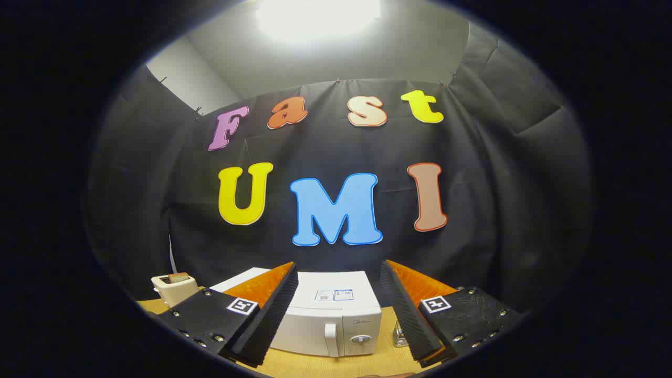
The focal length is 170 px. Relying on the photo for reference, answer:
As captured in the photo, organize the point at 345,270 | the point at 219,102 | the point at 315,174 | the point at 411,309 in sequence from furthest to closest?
1. the point at 219,102
2. the point at 315,174
3. the point at 345,270
4. the point at 411,309

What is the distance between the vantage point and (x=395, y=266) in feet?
0.427

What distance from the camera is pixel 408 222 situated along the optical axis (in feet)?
1.933

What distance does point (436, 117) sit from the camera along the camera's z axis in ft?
2.189

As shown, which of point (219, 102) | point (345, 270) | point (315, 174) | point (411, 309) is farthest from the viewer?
point (219, 102)

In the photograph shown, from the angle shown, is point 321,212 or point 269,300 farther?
point 321,212

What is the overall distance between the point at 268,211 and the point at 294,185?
16.5 centimetres

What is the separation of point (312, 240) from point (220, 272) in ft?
1.747

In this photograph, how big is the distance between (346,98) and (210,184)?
2.789 feet

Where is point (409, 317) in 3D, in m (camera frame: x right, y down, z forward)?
(0.038, 0.076, 0.064)

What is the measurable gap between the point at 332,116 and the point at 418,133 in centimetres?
40.1

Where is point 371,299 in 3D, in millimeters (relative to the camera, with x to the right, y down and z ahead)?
(68, 261, 309)

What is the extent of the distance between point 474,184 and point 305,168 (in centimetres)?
72.4

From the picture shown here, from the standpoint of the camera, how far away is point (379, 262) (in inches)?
22.50

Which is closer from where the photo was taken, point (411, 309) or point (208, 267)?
point (411, 309)

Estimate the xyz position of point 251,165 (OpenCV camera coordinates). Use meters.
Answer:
(-0.409, -0.161, 0.700)

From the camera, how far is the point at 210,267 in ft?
1.969

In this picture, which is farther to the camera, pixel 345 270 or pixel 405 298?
pixel 345 270

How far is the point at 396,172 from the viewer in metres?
0.631

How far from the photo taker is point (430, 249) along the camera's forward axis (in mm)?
564

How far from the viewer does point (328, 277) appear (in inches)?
18.81

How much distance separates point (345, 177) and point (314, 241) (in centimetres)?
30.1

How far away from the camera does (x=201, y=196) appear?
66.7 cm
